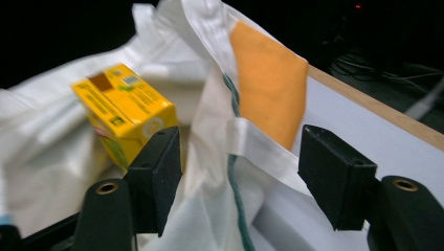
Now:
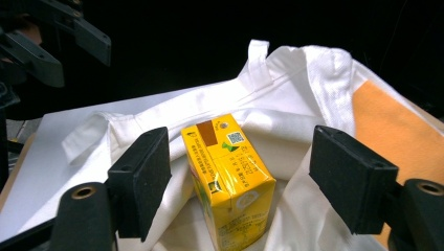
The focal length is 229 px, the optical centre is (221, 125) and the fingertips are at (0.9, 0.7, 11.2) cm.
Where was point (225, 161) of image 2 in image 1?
[124, 100]
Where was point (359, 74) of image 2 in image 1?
[231, 16]
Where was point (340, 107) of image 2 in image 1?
[219, 40]
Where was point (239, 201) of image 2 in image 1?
[145, 130]
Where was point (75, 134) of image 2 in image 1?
out of view
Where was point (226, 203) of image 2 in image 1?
[133, 133]
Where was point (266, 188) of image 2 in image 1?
[169, 114]
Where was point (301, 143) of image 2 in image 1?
[197, 83]
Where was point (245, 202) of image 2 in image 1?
[152, 130]
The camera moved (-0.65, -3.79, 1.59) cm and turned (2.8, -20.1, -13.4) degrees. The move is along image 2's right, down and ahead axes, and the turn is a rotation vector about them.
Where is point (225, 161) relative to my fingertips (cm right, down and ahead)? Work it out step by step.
In image 1: (124, 100)
Lens distortion: small
Corrected for the turn = (124, 100) rotated by (-2.8, 20.1, 13.4) degrees = (216, 102)
Disparity in y = 102 − 161 = -59 px
Pixels from centre = 102 − 125 = -23 px
Depth = (focal length × move down − pixels from centre × move ahead) ÷ disparity = (229 × (-3.79) − (-23) × 1.59) ÷ (-59) = (-867.91 − (-36.57)) ÷ (-59) = -831.34 ÷ (-59) = 14.1 cm
Right of the camera = (x − centre x) × depth ÷ focal length = (225 − 221) × 14.1 ÷ 229 = 0.2 cm
Down from the camera = (y − centre y) × depth ÷ focal length = (161 − 125) × 14.1 ÷ 229 = 2.2 cm
From the fingertips = (right, down, depth) − fingertips = (0.2, 2.2, 14.1) − (0.9, 0.7, 11.2) = (-0.7, 1.5, 2.9) cm
Would the fingertips close on that exact spot? no
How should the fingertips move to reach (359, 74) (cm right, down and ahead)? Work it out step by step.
In image 1: (231, 16)
Lens distortion: small
Corrected for the turn = (231, 16) rotated by (-2.8, 20.1, 13.4) degrees = (341, 35)
Disparity in y = 35 − 74 = -39 px
Pixels from centre = 35 − 125 = -90 px
Depth = (focal length × move down − pixels from centre × move ahead) ÷ disparity = (229 × (-3.79) − (-90) × 1.59) ÷ (-39) = (-867.91 − (-143.1)) ÷ (-39) = -724.81 ÷ (-39) = 18.6 cm
Right of the camera ≈ 11.4 cm
Down from the camera ≈ -4.2 cm
From the fingertips = (right, down, depth) − fingertips = (11.4, -4.2, 18.6) − (0.9, 0.7, 11.2) = (10.5, -4.9, 7.4) cm
Would the fingertips close on that exact spot? no
